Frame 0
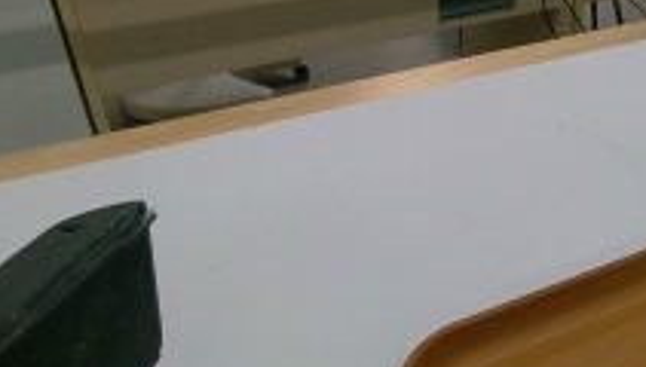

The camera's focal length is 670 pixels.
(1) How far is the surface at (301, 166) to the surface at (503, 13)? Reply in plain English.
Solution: ~53.0 inches
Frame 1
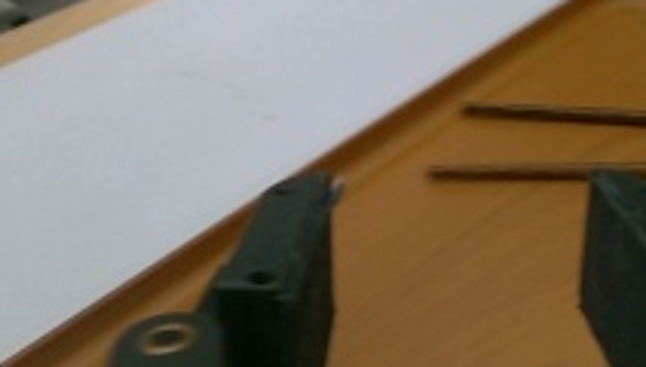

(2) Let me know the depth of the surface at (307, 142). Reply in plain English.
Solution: It's 11.9 inches away.
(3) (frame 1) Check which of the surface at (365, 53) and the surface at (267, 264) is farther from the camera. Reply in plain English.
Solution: Probably the surface at (365, 53).
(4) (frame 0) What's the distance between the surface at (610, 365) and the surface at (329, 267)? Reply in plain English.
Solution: They're about 4.5 inches apart.
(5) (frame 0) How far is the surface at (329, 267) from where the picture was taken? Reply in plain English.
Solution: Maybe 10.6 inches.
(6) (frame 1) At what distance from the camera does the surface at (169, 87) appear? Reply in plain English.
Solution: Looks like 14.1 inches.
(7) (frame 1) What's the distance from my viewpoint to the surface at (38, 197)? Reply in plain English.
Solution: The camera is 12.1 inches from the surface at (38, 197).
